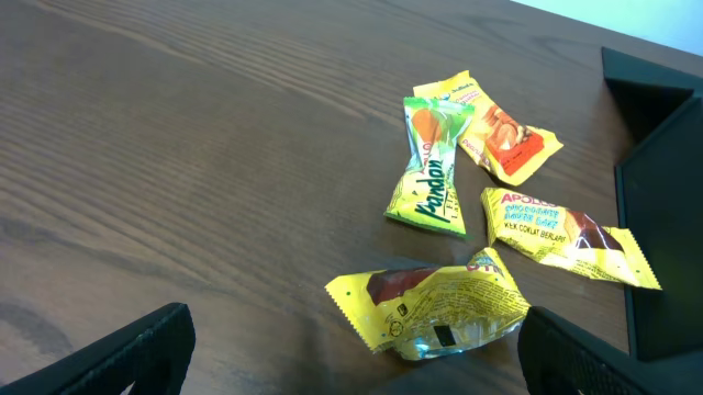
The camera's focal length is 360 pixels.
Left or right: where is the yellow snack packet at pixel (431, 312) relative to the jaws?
right
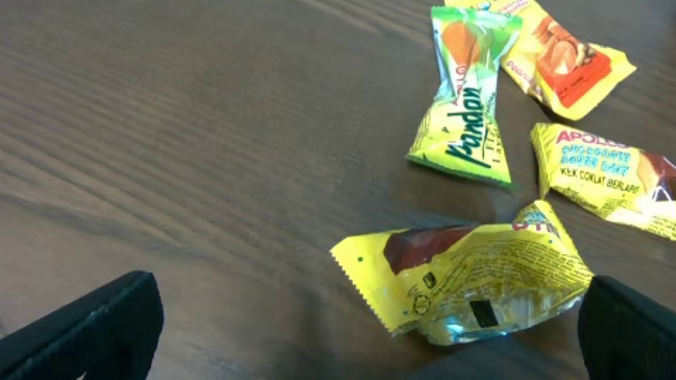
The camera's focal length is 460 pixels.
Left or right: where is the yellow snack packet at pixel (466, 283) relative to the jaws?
right
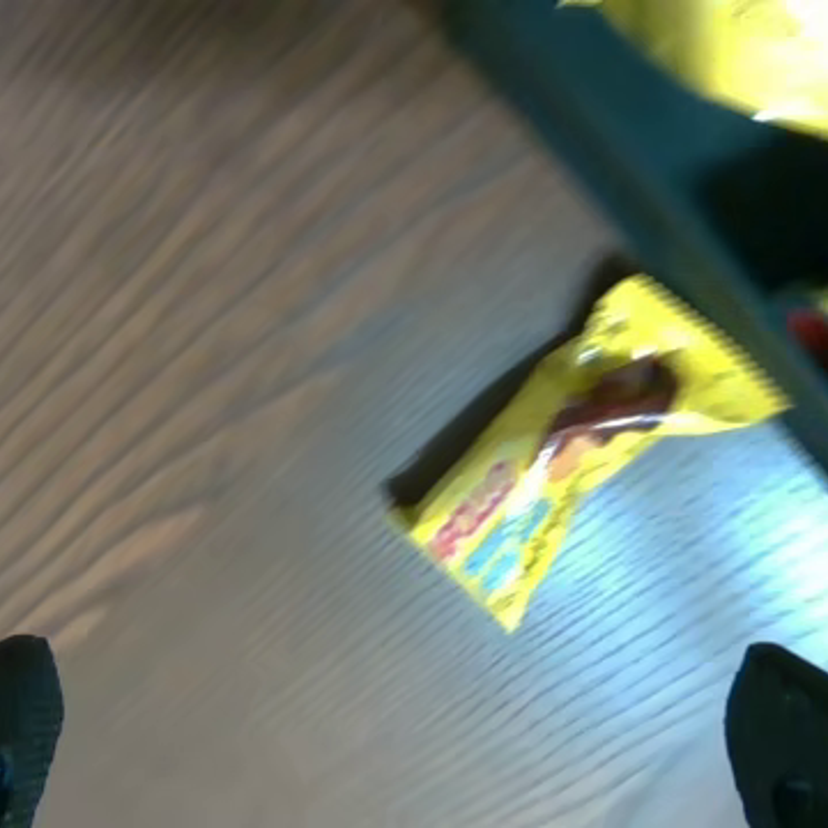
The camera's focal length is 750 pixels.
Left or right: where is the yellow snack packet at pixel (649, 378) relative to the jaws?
right
